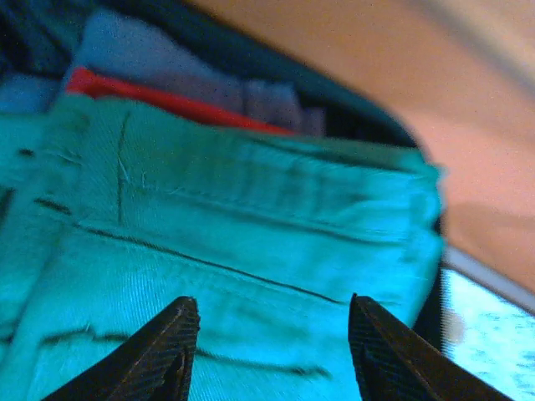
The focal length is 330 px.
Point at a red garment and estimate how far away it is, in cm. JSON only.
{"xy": [86, 83], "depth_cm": 16.8}
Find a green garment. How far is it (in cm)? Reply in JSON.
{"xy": [147, 206], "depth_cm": 15.6}
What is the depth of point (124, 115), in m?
0.162
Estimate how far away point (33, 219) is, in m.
0.147
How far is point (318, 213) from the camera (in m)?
0.168
